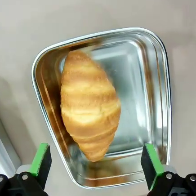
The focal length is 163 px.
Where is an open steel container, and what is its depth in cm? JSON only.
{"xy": [149, 94], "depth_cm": 19.8}
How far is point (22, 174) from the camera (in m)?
0.092
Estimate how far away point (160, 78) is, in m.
0.159
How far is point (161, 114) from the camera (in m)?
0.179
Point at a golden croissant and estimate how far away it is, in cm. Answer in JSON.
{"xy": [90, 110], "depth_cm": 16.3}
